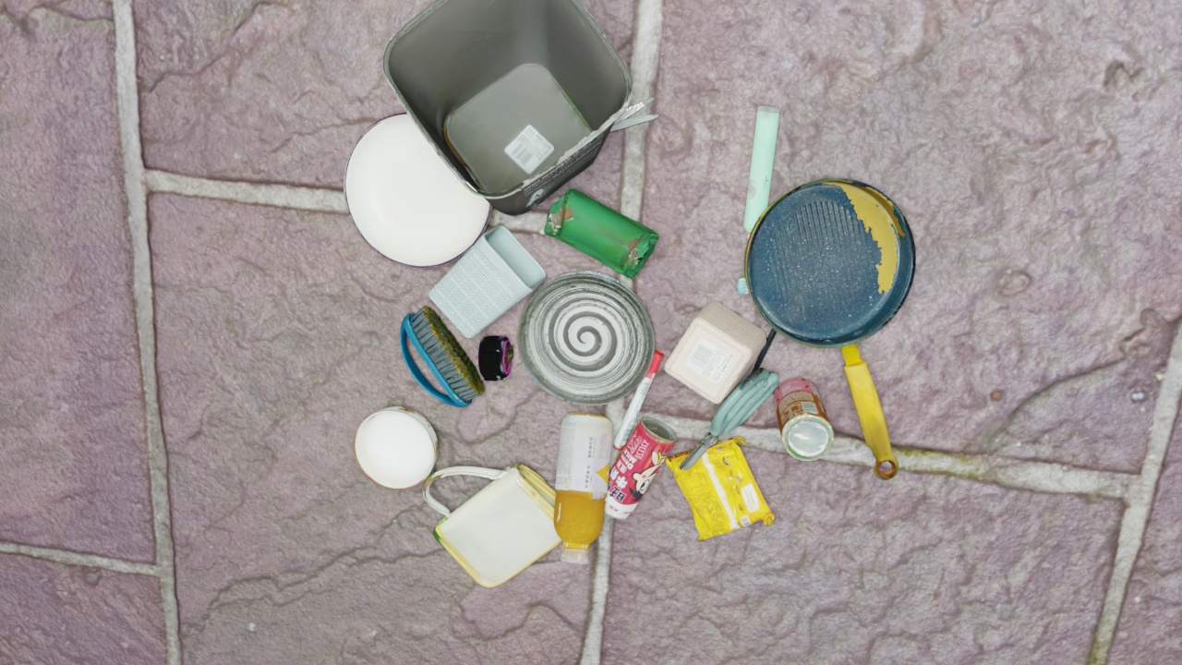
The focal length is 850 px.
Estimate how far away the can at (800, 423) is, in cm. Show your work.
Opposite edges: (785, 380), (817, 459)
Real size across the view ~ 10.1 cm
Size in pixels = sqrt((817 - 785)**2 + (459 - 380)**2) = 85 px
Depth = focal length * real size / size in pixels = 850 * 10.1 / 85 = 101.0 cm
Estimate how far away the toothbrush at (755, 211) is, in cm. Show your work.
Opposite edges: (769, 106), (745, 294)
Real size across the view ~ 22.7 cm
Size in pixels = sqrt((769 - 745)**2 + (294 - 106)**2) = 190 px
Depth = focal length * real size / size in pixels = 850 * 22.7 / 190 = 101.6 cm
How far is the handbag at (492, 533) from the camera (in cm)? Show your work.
Opposite edges: (423, 496), (555, 496)
Real size across the view ~ 17.8 cm
Size in pixels = 555 - 423 = 132 px
Depth = focal length * real size / size in pixels = 850 * 17.8 / 132 = 114.6 cm
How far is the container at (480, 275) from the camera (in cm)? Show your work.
Opposite edges: (447, 318), (524, 248)
Real size across the view ~ 13.0 cm
Size in pixels = sqrt((524 - 447)**2 + (318 - 248)**2) = 104 px
Depth = focal length * real size / size in pixels = 850 * 13.0 / 104 = 106.2 cm
